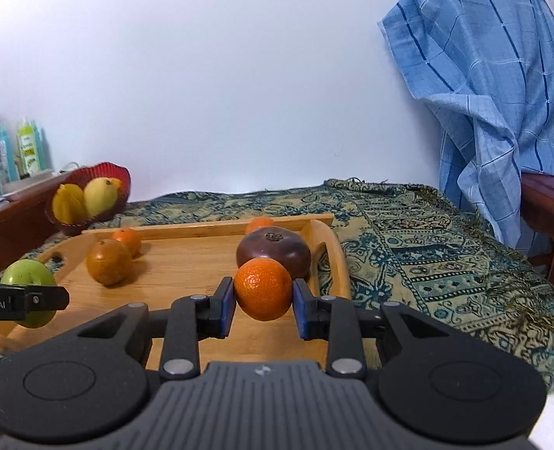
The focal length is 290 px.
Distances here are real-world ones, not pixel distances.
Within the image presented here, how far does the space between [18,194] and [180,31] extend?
560mm

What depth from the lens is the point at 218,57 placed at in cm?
60.1

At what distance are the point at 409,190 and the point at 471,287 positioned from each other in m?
0.294

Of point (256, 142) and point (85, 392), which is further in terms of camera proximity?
point (256, 142)

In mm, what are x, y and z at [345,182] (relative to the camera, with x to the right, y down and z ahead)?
(141, -87, 579)

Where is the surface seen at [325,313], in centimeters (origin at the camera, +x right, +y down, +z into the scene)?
(1.8, 3.2, 10.1)

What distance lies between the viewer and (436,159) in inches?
25.78

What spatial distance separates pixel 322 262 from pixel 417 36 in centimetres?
60.8

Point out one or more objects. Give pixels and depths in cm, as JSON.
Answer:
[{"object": "dimpled tangerine", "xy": [263, 289], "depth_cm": 12.4}]

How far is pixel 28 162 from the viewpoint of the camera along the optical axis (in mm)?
577

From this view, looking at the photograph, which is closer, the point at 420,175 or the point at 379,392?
the point at 379,392

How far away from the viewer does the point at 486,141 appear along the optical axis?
399 millimetres

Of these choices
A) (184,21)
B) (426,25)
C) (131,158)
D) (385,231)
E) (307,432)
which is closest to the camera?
(307,432)

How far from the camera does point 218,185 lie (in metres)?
0.720

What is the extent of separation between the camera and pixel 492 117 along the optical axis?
37.6cm

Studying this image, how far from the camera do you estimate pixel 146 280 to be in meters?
0.280

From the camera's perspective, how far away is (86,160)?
28.18 inches

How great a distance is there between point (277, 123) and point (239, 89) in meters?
0.124
